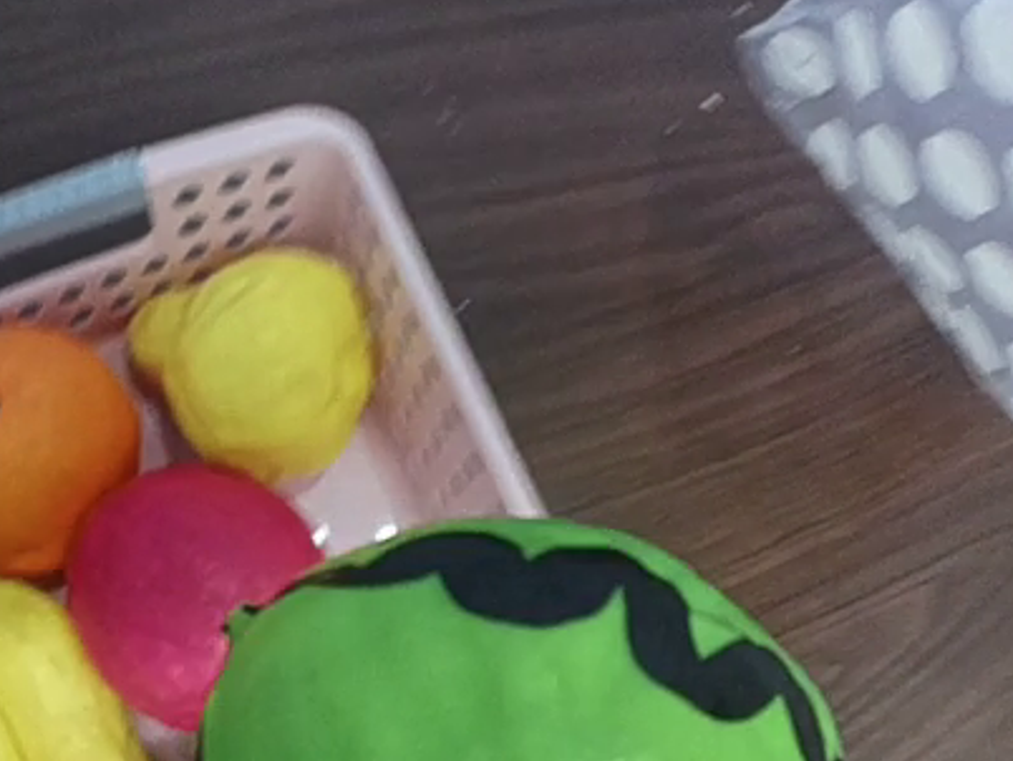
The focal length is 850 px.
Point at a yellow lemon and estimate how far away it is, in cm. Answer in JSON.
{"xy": [260, 356], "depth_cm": 23.3}
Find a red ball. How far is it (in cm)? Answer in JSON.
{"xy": [192, 545], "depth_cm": 20.8}
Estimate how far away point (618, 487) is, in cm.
32.0
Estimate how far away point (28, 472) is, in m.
0.207
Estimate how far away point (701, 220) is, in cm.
37.0
